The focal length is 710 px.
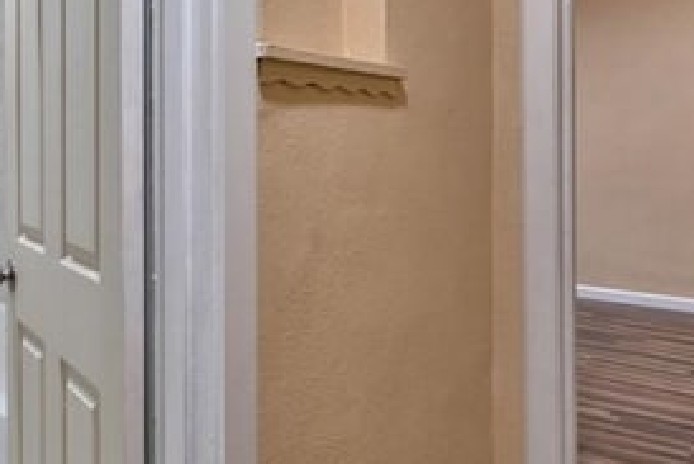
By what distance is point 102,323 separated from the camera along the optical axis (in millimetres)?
1111

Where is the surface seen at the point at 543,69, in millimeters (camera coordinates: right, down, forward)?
(472, -409, 1827)

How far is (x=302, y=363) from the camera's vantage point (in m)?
1.21

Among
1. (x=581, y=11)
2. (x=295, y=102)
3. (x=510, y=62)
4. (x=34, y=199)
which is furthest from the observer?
(x=581, y=11)

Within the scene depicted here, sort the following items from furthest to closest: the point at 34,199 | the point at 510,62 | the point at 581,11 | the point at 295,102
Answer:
the point at 581,11 > the point at 510,62 > the point at 34,199 > the point at 295,102

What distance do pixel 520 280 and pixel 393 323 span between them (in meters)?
0.57

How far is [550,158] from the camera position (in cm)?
185

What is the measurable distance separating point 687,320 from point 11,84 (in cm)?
449

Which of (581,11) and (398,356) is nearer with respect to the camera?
(398,356)

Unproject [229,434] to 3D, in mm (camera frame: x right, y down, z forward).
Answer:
(-175, 284, 1033)

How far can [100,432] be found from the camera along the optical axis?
1142 millimetres

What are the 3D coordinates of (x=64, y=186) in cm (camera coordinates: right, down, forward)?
(-52, -8, 123)

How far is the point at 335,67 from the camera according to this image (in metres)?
1.21

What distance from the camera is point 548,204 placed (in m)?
1.87

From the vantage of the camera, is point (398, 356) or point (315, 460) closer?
point (315, 460)

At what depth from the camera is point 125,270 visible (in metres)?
1.03

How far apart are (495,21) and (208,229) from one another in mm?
1177

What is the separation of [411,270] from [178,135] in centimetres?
68

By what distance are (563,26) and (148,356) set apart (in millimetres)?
1333

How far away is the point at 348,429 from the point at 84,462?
0.47m

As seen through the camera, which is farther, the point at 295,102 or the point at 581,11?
the point at 581,11

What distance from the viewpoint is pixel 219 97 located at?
38.6 inches

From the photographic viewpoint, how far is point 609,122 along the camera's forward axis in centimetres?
523
